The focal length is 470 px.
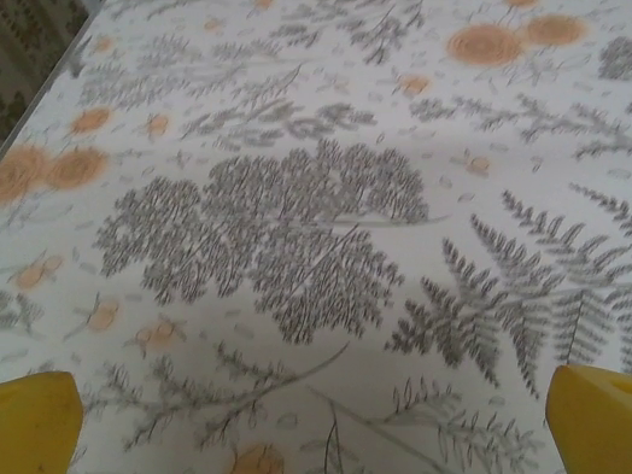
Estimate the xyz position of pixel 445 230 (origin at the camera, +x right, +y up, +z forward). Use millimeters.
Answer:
(55, 3, 203)

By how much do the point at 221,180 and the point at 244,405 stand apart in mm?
112

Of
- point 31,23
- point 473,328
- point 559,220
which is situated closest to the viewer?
point 473,328

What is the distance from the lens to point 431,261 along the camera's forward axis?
0.196 m

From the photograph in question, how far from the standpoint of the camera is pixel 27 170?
0.842 feet

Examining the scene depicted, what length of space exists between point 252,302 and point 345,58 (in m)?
0.164

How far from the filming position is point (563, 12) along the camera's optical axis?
27.9 cm

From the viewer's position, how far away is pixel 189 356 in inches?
7.26

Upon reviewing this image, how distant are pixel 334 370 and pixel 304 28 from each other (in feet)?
0.740

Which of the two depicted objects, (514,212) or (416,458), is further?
(514,212)

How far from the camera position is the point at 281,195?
0.225 m

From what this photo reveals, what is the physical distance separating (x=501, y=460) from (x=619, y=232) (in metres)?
0.105

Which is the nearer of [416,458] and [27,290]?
[416,458]

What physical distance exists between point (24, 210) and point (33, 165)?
0.033m

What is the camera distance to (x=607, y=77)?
0.244m

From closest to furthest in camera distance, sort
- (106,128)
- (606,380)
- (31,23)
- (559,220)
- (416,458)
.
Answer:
(606,380)
(416,458)
(559,220)
(106,128)
(31,23)

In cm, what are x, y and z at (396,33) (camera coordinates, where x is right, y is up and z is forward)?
(5.0, 12.6, 28.7)

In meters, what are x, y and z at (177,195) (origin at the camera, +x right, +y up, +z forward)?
(-0.069, 0.021, 0.233)

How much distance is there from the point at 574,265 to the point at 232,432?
0.145 metres

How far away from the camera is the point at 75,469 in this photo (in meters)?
0.165

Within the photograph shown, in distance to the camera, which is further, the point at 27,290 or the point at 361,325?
the point at 27,290

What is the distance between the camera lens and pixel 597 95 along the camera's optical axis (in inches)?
9.34

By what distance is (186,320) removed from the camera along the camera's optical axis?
0.635 ft
